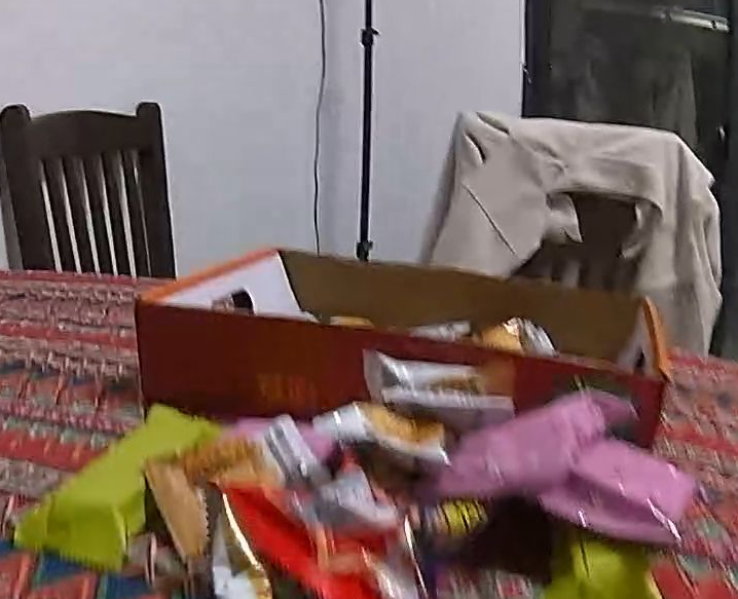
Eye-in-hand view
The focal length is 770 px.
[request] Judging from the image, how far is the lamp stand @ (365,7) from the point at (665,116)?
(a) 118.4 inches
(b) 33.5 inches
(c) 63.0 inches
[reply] b
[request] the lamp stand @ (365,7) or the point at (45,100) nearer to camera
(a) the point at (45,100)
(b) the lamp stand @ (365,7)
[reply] a
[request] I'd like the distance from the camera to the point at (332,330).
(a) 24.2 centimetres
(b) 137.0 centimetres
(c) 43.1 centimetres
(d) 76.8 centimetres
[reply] c
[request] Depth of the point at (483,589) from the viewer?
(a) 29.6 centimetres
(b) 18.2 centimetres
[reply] a
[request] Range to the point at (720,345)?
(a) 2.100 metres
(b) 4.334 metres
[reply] a
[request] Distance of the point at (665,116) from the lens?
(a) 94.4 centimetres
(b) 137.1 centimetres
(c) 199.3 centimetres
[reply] c
